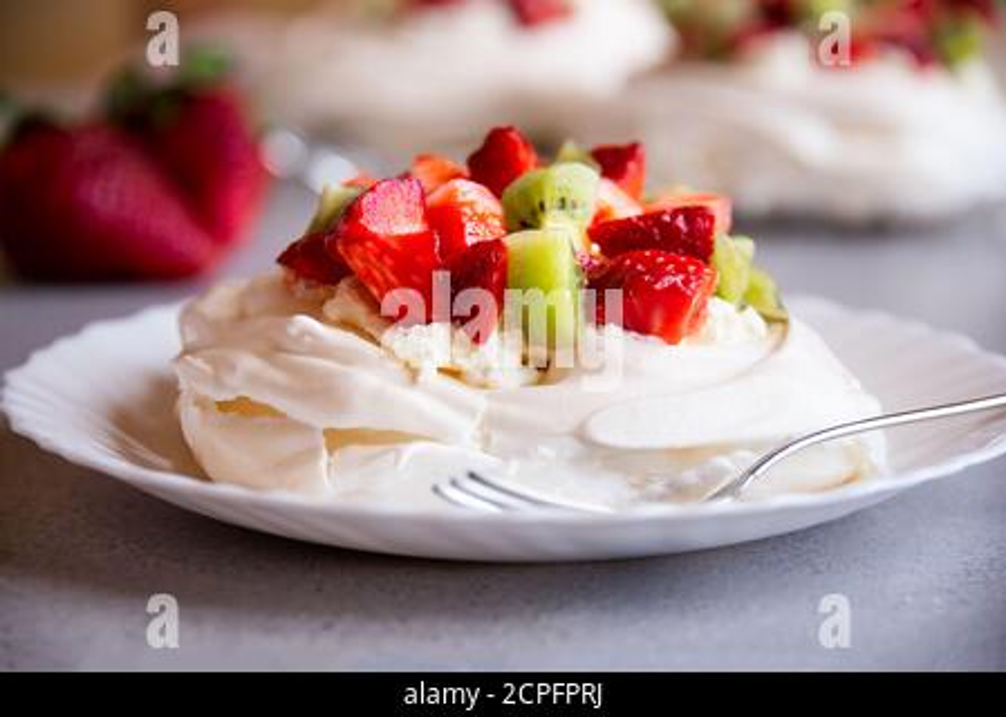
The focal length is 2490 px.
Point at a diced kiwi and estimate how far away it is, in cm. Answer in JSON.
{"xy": [545, 287], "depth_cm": 39.6}
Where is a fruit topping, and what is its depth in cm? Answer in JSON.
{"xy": [534, 245], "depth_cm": 39.8}
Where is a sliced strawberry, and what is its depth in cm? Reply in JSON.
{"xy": [388, 240], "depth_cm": 40.5}
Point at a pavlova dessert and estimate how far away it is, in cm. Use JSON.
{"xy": [511, 343], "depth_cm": 39.7}
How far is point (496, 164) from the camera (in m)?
0.440
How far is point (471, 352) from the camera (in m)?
0.396
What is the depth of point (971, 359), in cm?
45.2
